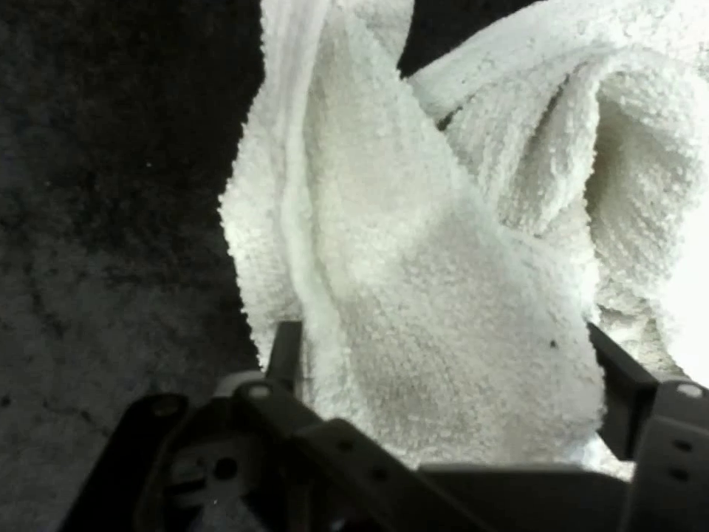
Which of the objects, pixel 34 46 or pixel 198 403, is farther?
pixel 198 403

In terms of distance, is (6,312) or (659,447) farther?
(6,312)

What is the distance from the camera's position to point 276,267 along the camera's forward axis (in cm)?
16.4

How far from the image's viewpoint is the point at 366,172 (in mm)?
149

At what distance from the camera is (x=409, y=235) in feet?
0.487

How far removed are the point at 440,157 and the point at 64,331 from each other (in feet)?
0.417

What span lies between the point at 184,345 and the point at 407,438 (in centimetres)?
8.0

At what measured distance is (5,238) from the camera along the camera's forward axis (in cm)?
15.6

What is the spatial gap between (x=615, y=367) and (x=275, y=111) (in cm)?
11.1

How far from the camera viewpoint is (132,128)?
0.155 metres

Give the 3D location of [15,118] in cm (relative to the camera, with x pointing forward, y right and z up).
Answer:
(14.7, -9.4, 4.1)

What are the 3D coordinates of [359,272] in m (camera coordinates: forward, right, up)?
(0.153, 0.001, -0.002)

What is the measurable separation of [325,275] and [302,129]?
0.042 m

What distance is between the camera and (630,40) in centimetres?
17.7

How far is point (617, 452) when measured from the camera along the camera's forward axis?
0.446ft

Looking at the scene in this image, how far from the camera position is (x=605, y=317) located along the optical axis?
0.186 m

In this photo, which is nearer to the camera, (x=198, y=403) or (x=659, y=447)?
(x=659, y=447)

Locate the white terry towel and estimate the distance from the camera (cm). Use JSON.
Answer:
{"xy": [429, 258], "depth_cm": 14.7}
